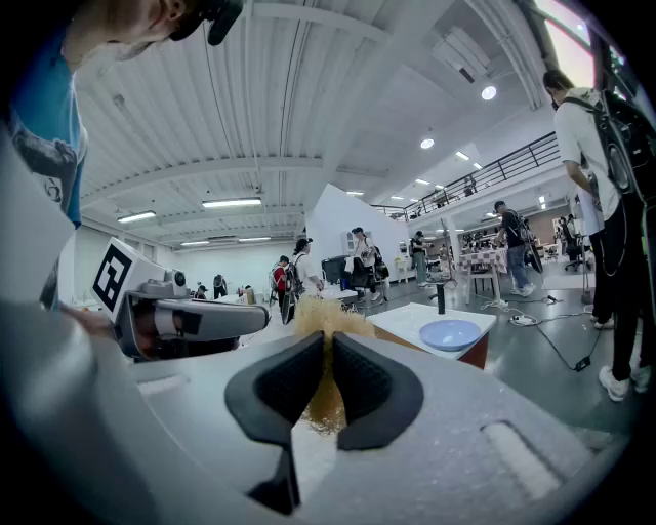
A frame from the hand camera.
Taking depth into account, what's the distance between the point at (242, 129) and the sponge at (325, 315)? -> That's roughly 224cm.
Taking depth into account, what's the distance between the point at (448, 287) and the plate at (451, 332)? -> That's roughly 339cm.
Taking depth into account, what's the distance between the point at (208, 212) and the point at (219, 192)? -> That's roughly 103cm.
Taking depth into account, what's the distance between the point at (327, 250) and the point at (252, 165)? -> That's roughly 258cm.
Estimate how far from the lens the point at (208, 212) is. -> 321cm or so.
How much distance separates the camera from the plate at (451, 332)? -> About 51cm.
